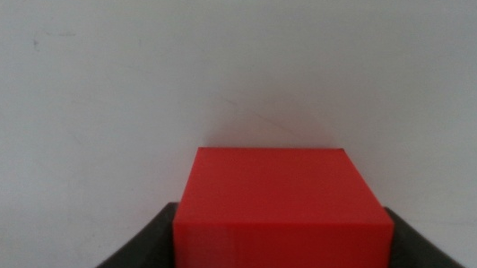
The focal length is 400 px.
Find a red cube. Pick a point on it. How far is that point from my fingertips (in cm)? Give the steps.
Where the fingertips would meet: pixel (275, 233), depth ≈ 11.9 cm
Red cube: pixel (283, 223), depth ≈ 9.4 cm
Ahead = object depth - fingertip depth = 9.4 - 11.9 = -2.5 cm
Right of the fingertips ≈ 0.1 cm
Down from the fingertips ≈ -0.9 cm
Straight-line distance = √(ahead² + right² + down²) = √((-2.5)² + 0.1² + (-0.9)²) = 2.7 cm
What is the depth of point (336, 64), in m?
0.135
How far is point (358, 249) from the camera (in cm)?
9.7
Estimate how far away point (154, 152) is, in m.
0.139
